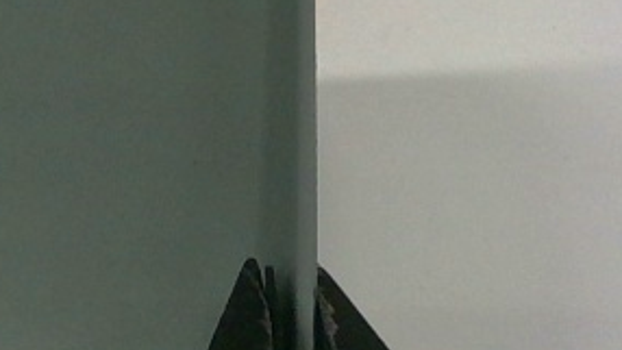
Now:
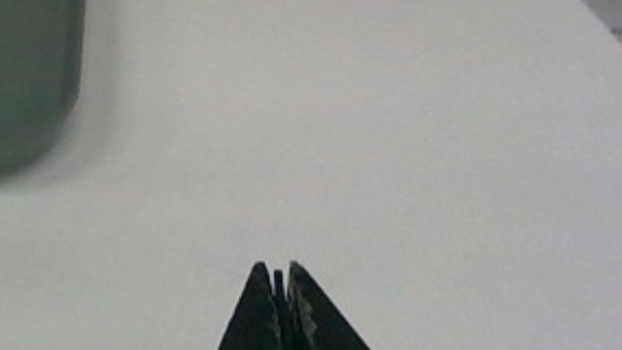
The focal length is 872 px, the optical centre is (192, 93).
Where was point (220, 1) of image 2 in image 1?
[621, 215]
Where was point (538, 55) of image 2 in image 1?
out of view
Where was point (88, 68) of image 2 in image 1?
out of view
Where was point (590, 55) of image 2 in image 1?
out of view
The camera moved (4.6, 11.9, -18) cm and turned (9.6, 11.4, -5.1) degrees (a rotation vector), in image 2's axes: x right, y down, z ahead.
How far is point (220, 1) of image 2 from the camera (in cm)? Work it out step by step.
Match in image 1: (621, 215)
Lens distortion: small
Corrected for the turn = (621, 215) rotated by (-9.6, -11.4, 5.1) degrees = (417, 384)
Parallax in y = 384 - 1 = 383 px
Pixels from centre = 384 - 93 = 291 px
Depth = (focal length * move down - pixels from centre * move ahead) / parallax = (872 * 11.9 - 291 * (-18)) / 383 = (10376.8 - (-5238)) / 383 = 15614.8 / 383 = 40.8 cm
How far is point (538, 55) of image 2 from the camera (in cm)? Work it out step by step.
Match in image 1: out of view, so can't triangulate
Depth by eye: about 36.5 cm
